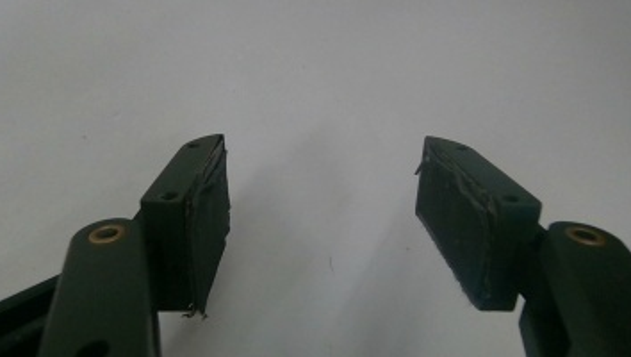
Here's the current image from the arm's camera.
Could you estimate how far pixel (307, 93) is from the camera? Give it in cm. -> About 15.4 cm.
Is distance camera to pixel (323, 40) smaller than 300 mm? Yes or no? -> Yes.
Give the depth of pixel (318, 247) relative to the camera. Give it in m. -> About 0.134 m.
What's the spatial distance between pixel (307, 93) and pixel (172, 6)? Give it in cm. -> About 6.5 cm.
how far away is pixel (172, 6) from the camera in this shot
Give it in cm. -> About 15.2 cm.
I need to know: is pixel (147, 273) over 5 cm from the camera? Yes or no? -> Yes.
